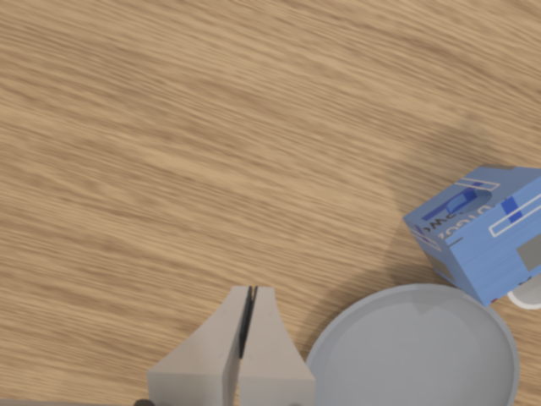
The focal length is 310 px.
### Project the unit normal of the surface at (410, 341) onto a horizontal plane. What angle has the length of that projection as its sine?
0 degrees.

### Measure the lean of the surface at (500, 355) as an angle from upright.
55 degrees.

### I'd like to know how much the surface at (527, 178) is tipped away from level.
89 degrees.

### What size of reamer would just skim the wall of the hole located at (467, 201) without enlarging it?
3 cm.

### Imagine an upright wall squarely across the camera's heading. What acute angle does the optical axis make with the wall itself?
11 degrees.

